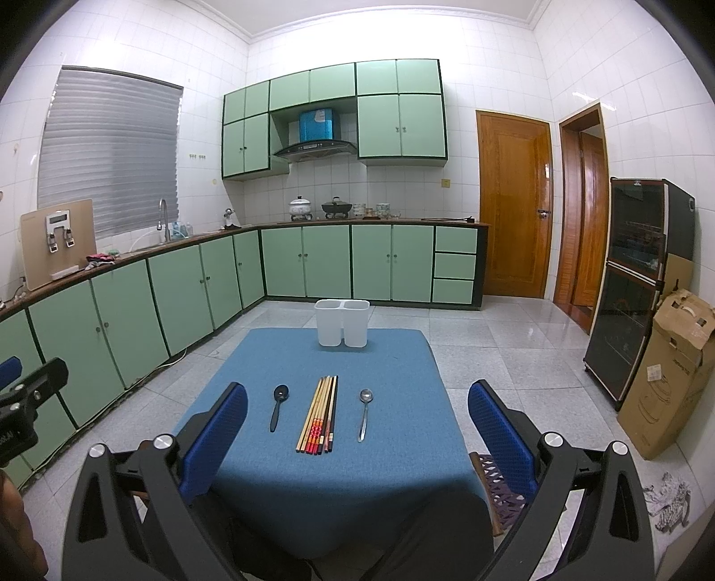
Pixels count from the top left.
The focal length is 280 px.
[INFO] the point at (409, 80) depth (m): 1.83
[INFO] 3D dist the point at (228, 107) to the point at (247, 313) (m): 2.34
[INFO] range to the point at (459, 216) (m): 2.59
